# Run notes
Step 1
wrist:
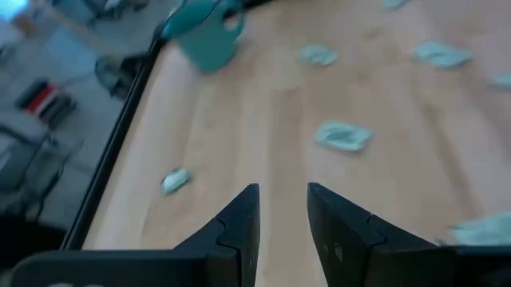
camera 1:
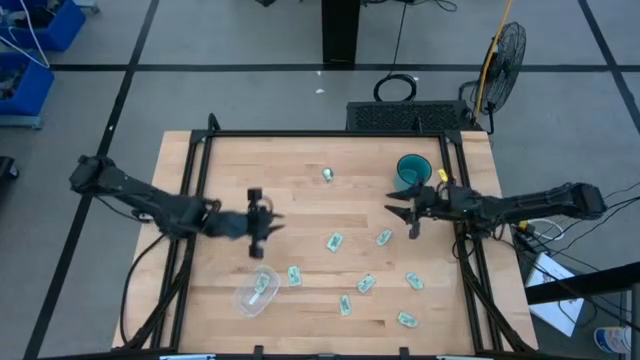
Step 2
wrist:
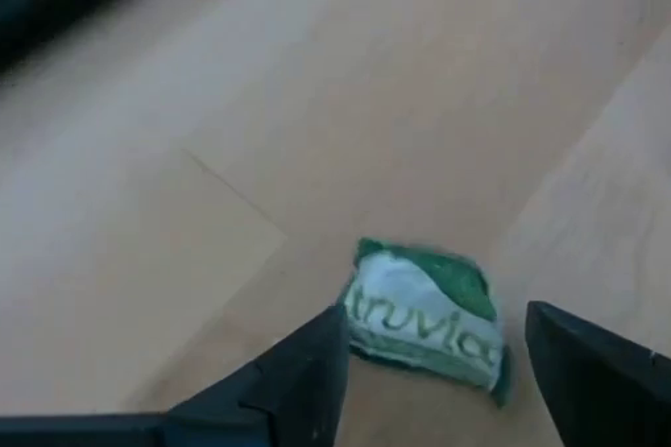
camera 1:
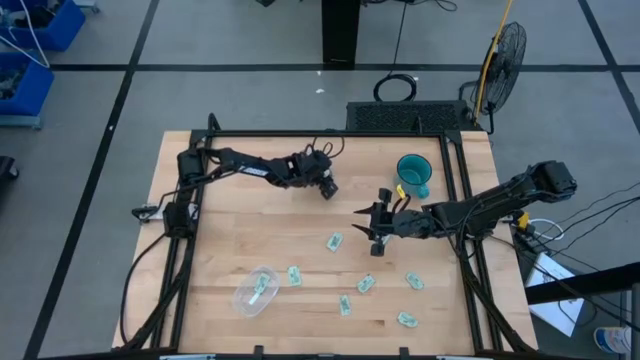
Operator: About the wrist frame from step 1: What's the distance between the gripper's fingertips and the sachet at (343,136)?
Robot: 225 mm
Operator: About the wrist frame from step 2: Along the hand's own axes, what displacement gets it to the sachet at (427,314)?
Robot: left 3 mm; up 6 mm; back 9 mm
